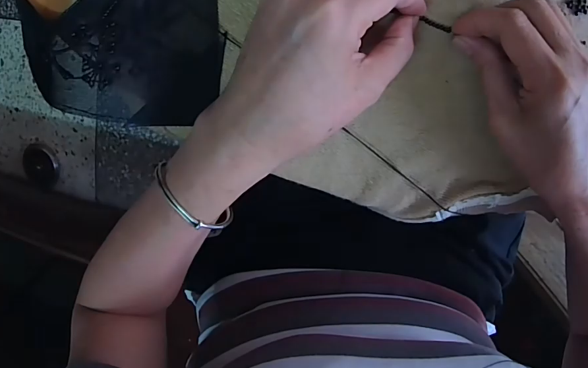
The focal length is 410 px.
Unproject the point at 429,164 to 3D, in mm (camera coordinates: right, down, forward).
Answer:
(86, -11, 248)

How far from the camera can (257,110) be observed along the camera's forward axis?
0.188 metres

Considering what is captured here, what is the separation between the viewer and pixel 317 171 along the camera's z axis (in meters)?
0.256

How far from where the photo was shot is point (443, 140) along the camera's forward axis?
243mm

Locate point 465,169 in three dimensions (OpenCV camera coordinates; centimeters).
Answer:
(11.1, -0.7, 24.7)

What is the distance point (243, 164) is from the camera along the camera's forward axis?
0.202 metres

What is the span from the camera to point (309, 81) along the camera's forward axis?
0.582 feet

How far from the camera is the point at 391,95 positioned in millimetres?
237

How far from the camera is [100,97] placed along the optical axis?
21.3 centimetres

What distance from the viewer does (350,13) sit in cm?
16.3

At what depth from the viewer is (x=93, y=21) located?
201 mm

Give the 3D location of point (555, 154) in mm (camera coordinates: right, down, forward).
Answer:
(139, -10, 184)
